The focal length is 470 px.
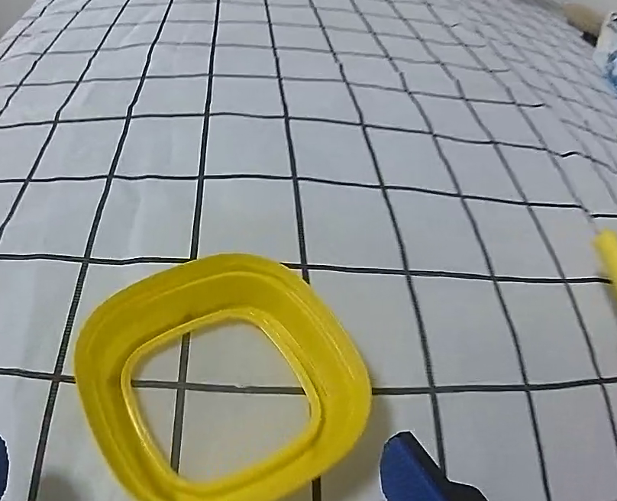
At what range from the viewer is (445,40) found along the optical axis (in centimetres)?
34.7

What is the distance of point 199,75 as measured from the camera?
0.829 ft

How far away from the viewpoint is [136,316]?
0.417 ft

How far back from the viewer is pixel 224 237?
0.170m

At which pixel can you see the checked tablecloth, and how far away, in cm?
(347, 112), 24.2 cm

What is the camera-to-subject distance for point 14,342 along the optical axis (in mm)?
127

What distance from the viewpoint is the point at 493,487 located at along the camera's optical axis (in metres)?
0.123

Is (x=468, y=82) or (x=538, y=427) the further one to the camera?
(x=468, y=82)

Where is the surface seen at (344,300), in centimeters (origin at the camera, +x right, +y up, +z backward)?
(1.2, -1.7, -16.0)

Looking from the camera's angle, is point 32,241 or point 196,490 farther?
point 32,241

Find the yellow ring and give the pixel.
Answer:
(221,392)

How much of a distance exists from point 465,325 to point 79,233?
146mm

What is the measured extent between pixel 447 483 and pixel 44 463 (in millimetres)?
105

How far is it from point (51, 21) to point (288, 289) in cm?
33.0

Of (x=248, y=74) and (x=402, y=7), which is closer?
(x=248, y=74)

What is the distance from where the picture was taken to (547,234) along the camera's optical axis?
7.99 inches

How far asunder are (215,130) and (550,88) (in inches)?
11.23

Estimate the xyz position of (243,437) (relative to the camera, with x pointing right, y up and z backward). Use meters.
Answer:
(-0.017, -0.052, -0.122)

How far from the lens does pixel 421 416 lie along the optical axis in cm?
13.5
